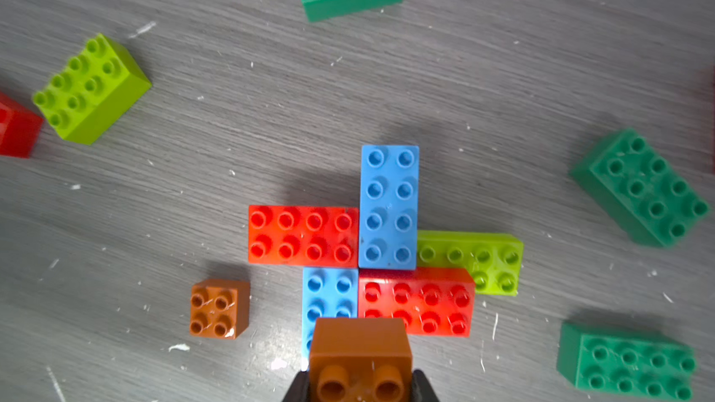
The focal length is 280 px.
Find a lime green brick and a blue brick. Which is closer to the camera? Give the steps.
Lime green brick: pixel (100, 84), depth ≈ 18.3 cm
Blue brick: pixel (390, 164), depth ≈ 15.5 cm
Depths: 15.5 < 18.3
Closer: blue brick
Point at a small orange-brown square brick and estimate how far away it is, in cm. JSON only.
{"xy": [362, 349], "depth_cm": 8.5}
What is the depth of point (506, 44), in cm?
18.0
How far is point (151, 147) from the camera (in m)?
0.20
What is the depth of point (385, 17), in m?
0.18
